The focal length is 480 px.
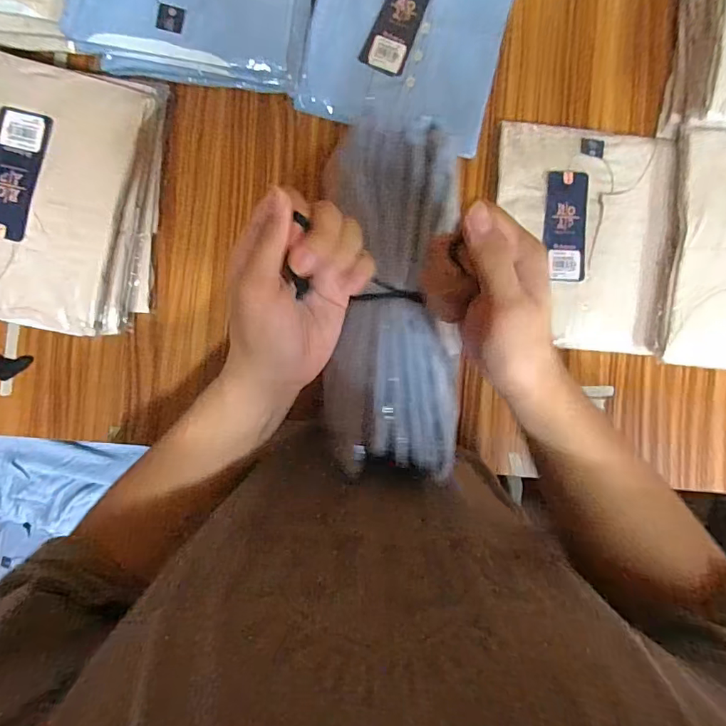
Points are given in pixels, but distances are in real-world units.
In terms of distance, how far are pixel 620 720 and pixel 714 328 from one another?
1.535 ft

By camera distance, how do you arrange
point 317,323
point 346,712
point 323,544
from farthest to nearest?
1. point 317,323
2. point 323,544
3. point 346,712

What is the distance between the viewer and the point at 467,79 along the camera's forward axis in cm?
52.0

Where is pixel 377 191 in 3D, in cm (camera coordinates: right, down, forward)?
(1.0, -12.5, 34.5)

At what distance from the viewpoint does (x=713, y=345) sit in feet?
1.72

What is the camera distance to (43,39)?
492 mm

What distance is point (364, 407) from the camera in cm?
35.4

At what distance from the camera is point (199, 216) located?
20.77 inches

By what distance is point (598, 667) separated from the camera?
209 millimetres

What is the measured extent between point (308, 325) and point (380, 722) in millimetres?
212

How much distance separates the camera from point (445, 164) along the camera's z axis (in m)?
0.34

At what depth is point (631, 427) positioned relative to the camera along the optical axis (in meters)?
0.58

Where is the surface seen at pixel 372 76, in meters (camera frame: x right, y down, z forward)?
(0.010, -0.315, 0.515)

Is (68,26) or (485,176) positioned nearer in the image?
(68,26)

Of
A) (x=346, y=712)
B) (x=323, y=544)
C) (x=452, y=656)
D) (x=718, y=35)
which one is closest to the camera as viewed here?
(x=346, y=712)

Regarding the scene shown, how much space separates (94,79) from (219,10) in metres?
0.14

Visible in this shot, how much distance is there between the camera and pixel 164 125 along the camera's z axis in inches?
20.19

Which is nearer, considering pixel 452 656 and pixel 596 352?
pixel 452 656

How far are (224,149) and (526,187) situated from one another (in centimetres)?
33.8

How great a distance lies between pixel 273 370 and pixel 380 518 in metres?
0.12

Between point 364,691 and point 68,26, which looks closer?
point 364,691

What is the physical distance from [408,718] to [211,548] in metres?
0.13

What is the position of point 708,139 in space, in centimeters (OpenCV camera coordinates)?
(36.3, -23.7, 51.1)
